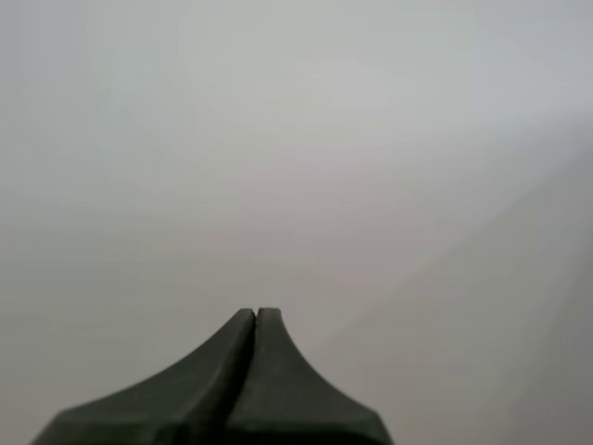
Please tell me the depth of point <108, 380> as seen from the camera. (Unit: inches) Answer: 16.6
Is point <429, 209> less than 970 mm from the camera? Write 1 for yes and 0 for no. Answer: 1
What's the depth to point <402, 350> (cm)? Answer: 43.9
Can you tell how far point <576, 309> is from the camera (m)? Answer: 0.452
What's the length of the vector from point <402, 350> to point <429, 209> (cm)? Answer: 17.5
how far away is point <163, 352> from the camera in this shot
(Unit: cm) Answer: 41.9
